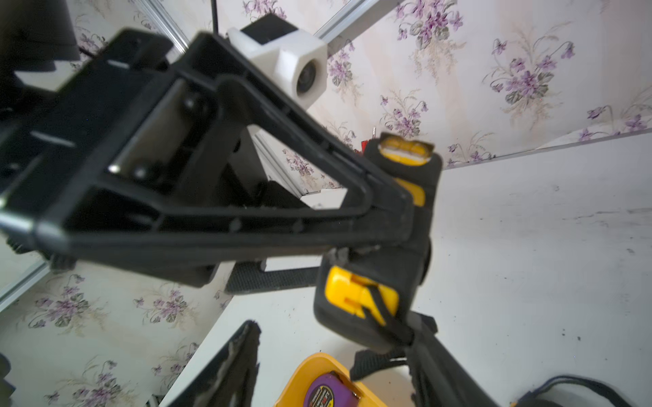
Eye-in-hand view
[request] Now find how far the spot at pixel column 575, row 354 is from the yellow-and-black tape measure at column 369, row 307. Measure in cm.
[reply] Estimated: 32.7 centimetres.
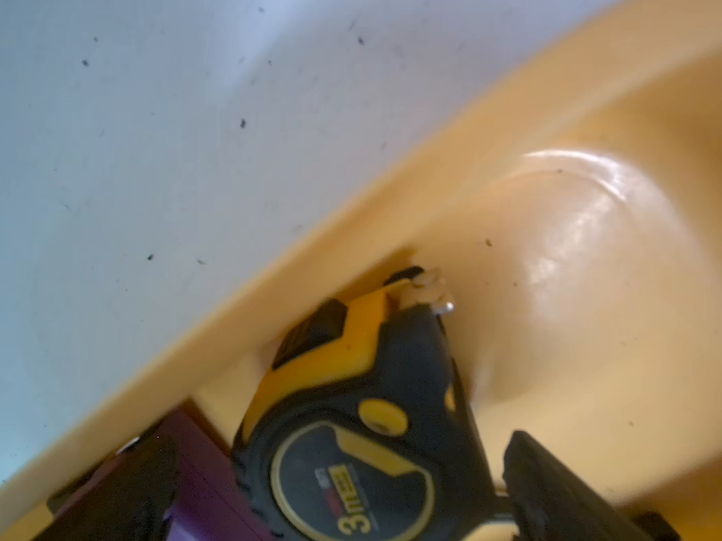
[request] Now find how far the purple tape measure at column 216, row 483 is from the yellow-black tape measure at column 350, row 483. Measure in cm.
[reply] Estimated: 6.2 centimetres.
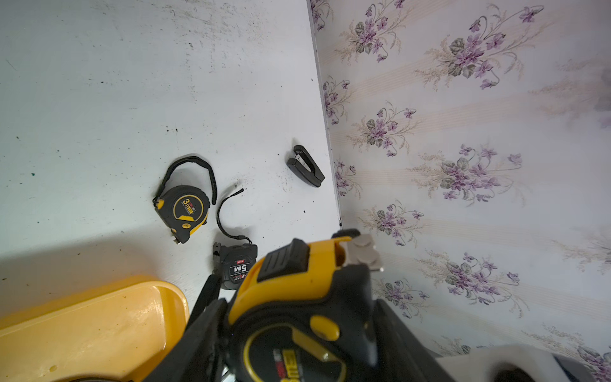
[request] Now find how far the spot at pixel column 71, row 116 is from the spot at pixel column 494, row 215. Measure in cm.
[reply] Estimated: 69.2 centimetres.
